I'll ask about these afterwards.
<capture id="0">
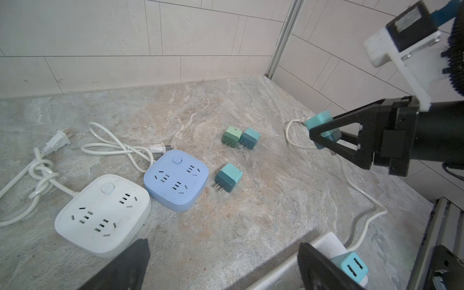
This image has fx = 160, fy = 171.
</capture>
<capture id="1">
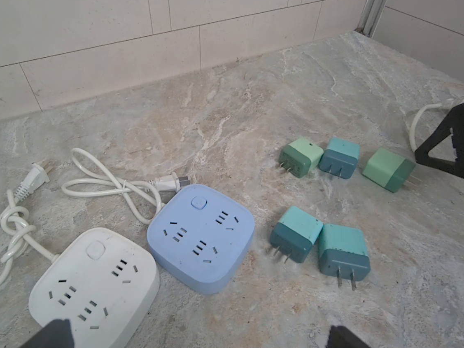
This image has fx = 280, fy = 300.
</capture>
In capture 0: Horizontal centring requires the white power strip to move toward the right.
